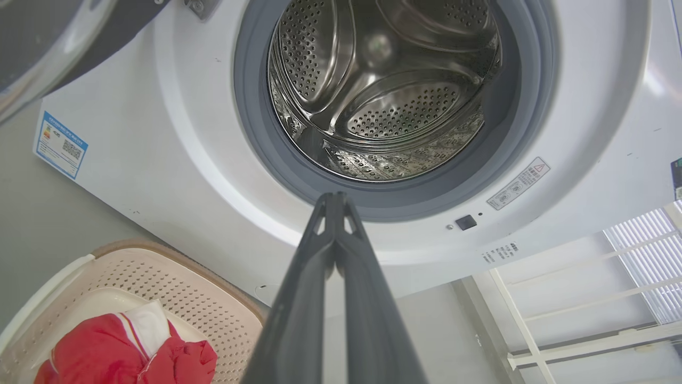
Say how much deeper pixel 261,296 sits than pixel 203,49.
Looks like 28.0 cm.
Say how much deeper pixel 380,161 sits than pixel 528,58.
Looks like 47.4 cm.
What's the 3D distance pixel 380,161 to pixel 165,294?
Roughly 55.0 cm in a straight line.
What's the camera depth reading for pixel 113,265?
Looks like 37.0 cm.
